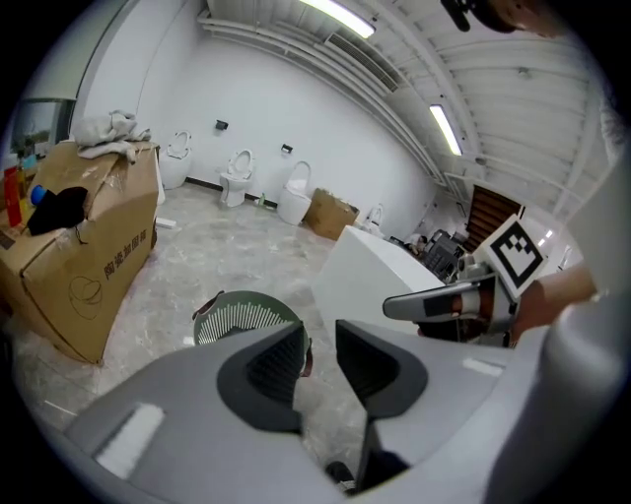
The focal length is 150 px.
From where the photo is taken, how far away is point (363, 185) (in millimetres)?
2902

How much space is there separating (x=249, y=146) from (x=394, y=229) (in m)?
3.97

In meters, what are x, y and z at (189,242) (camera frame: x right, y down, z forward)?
(-0.960, -0.044, 0.889)

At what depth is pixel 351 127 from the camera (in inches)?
86.14

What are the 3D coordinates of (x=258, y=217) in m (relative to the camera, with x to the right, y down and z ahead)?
(-0.811, -0.422, 1.871)

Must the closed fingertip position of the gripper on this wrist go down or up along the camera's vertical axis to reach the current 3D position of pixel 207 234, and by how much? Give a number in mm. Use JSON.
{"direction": "up", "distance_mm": 170}

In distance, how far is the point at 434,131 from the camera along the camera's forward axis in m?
1.99

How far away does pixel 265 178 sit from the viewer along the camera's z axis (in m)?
2.24

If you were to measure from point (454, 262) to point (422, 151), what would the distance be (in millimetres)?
2379

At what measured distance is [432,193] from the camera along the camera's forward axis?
3.79m

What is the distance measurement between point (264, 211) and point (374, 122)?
2.63 metres

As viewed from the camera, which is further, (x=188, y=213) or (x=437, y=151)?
(x=437, y=151)

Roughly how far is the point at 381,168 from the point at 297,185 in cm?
188.1

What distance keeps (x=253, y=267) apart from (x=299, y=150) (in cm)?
210.2

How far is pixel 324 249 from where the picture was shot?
6.379 feet

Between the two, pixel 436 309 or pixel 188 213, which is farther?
pixel 188 213

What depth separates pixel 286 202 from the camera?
2.14 meters

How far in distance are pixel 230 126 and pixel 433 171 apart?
441.1cm

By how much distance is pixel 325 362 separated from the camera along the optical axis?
2.141 feet

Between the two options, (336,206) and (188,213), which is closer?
(188,213)

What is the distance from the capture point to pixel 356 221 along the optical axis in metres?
2.72

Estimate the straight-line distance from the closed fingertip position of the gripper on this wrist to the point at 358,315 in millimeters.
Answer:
647

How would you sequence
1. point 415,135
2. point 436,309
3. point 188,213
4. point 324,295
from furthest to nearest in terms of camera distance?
point 415,135 > point 188,213 > point 324,295 > point 436,309

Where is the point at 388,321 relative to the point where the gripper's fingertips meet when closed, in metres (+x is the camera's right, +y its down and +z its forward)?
(0.266, 0.236, 0.410)

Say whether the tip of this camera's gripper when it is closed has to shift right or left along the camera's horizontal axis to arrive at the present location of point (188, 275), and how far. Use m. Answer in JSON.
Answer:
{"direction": "left", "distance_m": 0.769}

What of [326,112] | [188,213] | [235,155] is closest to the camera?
[188,213]

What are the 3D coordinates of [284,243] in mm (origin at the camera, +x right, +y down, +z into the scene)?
(-382, -54, 1582)
